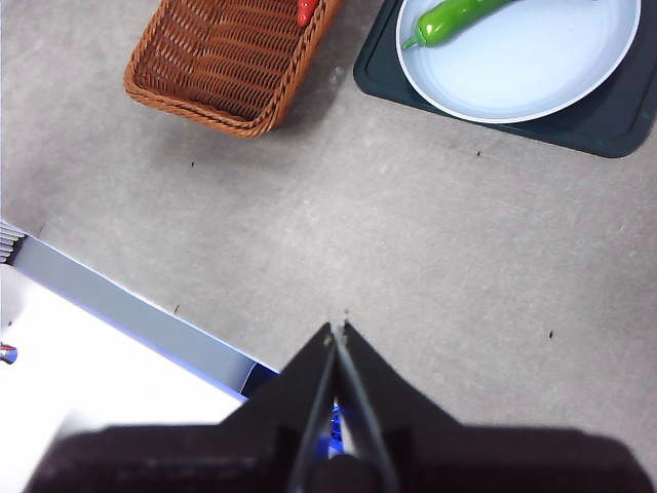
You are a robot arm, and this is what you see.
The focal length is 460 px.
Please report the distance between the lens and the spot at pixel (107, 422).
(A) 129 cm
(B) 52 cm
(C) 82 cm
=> (B) 52 cm
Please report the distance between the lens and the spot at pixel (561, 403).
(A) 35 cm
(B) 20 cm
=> (A) 35 cm
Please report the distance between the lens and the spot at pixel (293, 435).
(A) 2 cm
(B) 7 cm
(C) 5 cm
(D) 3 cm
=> (B) 7 cm
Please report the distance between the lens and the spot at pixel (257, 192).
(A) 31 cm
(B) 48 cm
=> (B) 48 cm
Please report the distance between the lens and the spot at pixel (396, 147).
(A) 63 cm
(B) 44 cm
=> (B) 44 cm
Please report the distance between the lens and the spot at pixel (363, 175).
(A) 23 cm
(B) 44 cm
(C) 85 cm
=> (B) 44 cm
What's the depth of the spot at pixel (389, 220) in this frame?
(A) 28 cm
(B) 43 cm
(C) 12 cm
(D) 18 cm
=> (B) 43 cm
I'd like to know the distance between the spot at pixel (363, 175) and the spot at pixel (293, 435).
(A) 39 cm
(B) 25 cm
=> (A) 39 cm
